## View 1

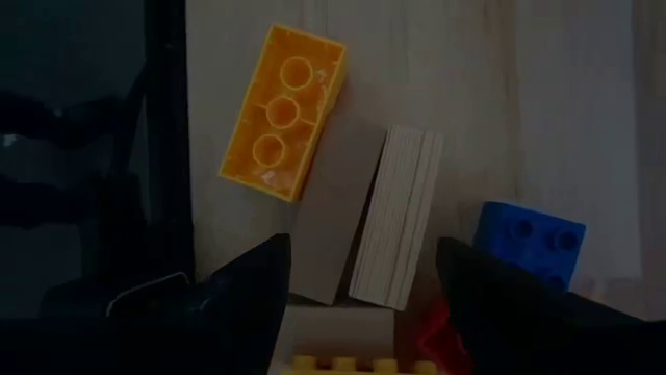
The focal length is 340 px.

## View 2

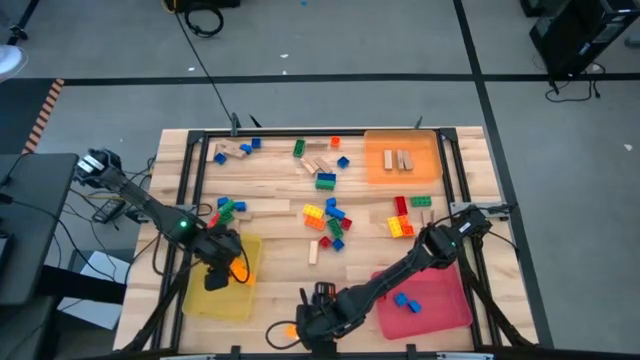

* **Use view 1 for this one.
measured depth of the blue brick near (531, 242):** 0.122 meters
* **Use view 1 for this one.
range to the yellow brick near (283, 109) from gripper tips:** 0.063 meters
